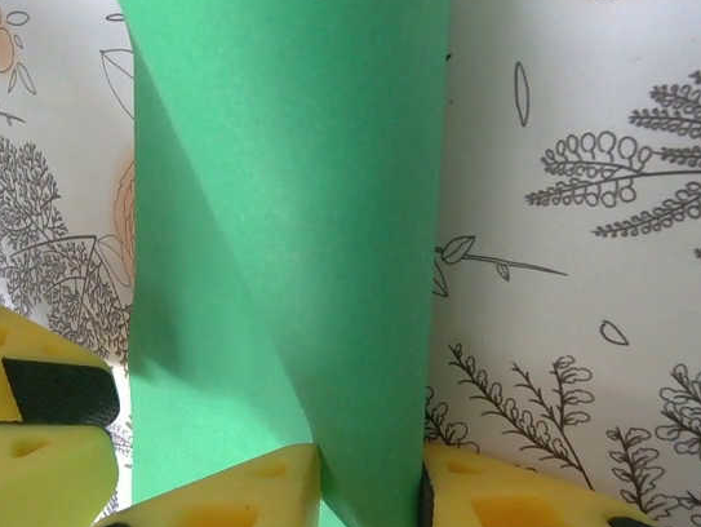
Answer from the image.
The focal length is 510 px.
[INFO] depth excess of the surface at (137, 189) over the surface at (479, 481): 2 in
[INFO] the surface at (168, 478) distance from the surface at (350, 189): 4 in
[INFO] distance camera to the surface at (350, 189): 3 in
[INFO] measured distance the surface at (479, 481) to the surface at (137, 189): 4 in
